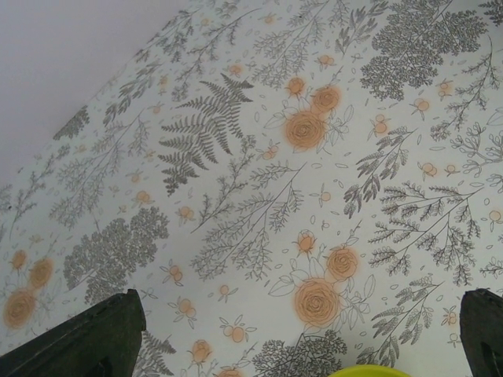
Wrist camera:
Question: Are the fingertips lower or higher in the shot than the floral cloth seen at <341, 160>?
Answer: lower

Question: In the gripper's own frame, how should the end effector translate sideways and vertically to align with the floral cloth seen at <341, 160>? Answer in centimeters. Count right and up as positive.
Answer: (4.3, -4.7)

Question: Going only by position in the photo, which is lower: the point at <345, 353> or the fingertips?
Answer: the point at <345, 353>

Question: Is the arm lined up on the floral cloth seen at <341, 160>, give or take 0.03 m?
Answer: no

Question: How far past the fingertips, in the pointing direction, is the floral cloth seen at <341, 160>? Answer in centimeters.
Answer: 24.7

